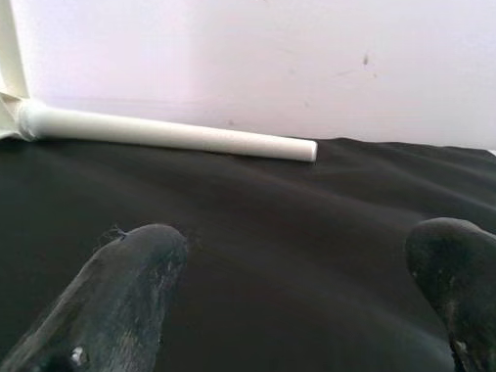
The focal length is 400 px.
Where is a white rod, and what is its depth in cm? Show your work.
Position in the image: (40, 120)
Opposite edges: (20, 119), (314, 142)
Size in the image = √((314 − 20)² + (142 − 119)²) = 295 px
Real size ≈ 37.1 cm
Depth = focal length × real size / size in the image = 400 × 37.1 / 295 = 50.3 cm
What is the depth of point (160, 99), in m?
0.61
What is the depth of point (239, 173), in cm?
44.1
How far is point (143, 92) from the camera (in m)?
0.61
